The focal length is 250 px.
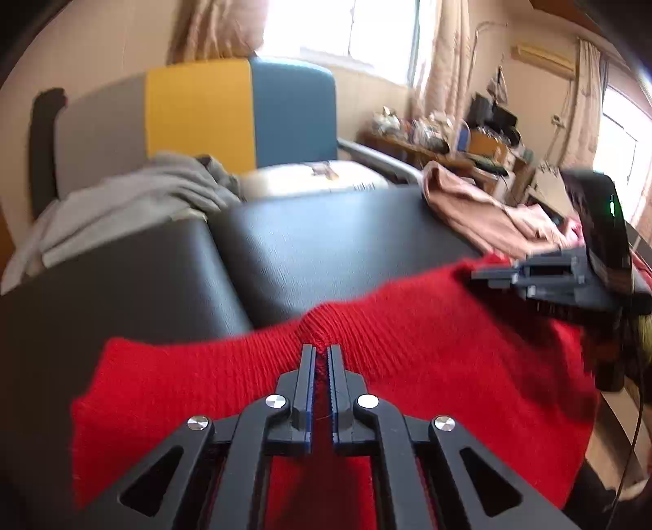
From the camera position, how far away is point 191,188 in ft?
1.814

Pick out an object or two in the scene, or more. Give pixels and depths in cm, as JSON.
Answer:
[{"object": "black padded table", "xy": [326, 237], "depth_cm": 33.2}, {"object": "red knit sweater", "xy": [408, 367], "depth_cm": 13.9}]

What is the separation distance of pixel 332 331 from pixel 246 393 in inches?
2.43

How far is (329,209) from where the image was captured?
15.59 inches

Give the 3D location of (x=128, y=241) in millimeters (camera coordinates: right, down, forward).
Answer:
(-282, -62, 285)

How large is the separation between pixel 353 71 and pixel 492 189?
4.623ft

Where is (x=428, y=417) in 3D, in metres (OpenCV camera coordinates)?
(0.060, 0.074, 0.116)

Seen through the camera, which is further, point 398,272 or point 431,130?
point 431,130

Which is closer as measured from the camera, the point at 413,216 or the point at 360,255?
the point at 360,255

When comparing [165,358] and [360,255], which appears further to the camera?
[360,255]

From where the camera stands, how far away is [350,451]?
0.064 m

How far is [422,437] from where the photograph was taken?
0.207 ft

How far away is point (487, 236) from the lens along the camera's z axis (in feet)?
1.209

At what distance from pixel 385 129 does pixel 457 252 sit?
3.887 feet

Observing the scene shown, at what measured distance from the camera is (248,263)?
0.274 metres

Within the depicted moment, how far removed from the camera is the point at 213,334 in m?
0.198

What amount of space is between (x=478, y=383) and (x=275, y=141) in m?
0.935

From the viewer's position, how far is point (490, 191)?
5.295 feet
